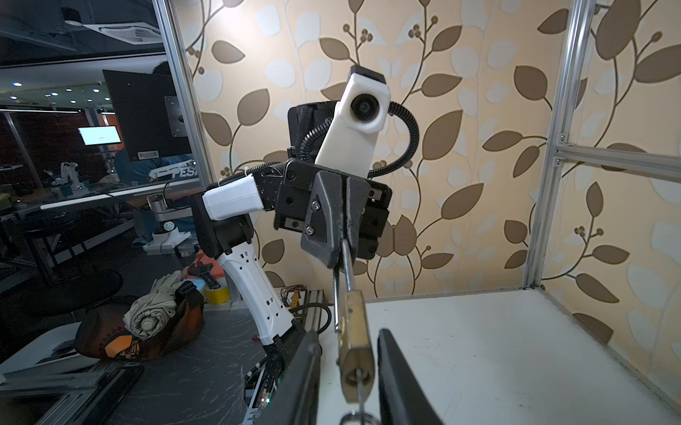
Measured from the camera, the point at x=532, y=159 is 0.725 meters away.
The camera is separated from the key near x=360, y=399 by 0.072 meters.
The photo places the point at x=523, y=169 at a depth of 0.733 meters.
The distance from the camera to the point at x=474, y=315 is 0.696 meters.
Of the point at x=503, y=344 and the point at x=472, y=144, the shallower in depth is the point at x=503, y=344.
